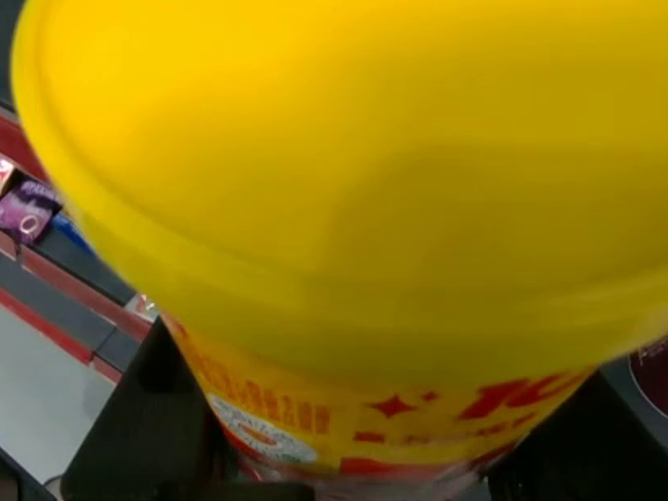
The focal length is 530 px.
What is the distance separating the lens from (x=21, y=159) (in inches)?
16.26

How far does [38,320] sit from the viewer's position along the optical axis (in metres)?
1.217

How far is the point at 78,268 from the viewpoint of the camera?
0.808 m

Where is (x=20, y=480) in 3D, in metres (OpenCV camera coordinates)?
(-0.242, 0.178, 0.395)

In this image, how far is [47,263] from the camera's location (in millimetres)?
819

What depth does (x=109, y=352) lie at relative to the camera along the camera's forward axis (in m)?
1.157

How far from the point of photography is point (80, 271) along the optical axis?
806 millimetres

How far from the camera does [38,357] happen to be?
1.246 meters

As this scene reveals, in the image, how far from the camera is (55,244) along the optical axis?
82.8 centimetres

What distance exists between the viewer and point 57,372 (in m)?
1.229
